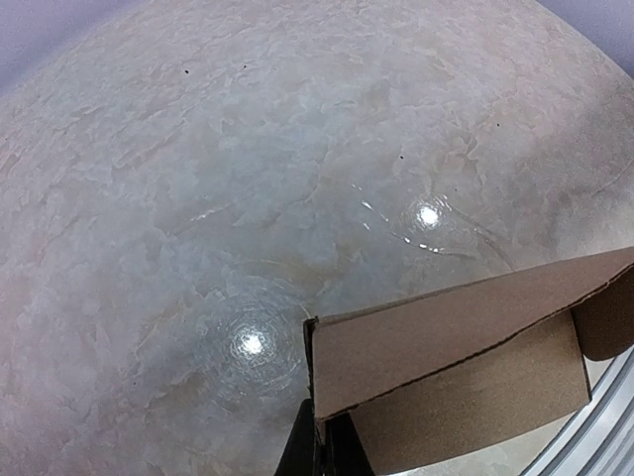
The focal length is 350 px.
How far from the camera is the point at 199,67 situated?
1.061 feet

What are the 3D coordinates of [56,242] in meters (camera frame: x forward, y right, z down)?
(0.248, -0.230, 0.003)

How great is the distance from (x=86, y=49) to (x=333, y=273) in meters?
0.464

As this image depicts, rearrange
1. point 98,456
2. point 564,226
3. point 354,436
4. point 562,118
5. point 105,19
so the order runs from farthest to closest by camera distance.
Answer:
point 105,19 → point 562,118 → point 564,226 → point 98,456 → point 354,436

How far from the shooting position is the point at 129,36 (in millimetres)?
367

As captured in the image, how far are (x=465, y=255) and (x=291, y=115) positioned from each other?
182 millimetres

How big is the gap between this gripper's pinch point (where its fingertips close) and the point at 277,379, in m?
0.121

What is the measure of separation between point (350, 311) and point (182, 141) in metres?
0.201

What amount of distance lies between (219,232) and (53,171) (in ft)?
0.687

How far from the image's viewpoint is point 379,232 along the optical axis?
0.244 metres

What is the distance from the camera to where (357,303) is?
0.224m

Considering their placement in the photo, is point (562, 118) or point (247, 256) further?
point (562, 118)

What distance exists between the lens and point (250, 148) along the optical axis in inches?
10.88

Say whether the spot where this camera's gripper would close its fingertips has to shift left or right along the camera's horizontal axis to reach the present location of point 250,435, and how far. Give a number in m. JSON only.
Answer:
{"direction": "left", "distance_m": 0.044}

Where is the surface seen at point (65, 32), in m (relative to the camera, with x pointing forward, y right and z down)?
(0.384, -0.400, -0.327)

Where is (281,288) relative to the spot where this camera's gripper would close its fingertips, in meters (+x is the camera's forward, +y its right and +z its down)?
(0.136, -0.025, -0.018)

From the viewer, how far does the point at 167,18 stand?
1.234ft

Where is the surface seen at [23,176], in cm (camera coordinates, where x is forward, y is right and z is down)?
(28.1, -32.1, -6.8)

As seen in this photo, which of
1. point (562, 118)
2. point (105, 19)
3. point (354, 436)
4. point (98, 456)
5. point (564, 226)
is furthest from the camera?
point (105, 19)

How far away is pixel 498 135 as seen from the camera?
10.97 inches

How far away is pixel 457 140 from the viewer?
10.86 inches

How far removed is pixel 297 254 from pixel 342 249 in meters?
0.031

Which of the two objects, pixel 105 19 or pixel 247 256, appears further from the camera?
pixel 105 19

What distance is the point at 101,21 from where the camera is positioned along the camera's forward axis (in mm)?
406

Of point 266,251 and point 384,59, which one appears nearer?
point 266,251

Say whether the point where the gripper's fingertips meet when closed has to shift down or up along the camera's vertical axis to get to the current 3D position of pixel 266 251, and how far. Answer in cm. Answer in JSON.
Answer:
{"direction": "up", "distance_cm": 4.2}
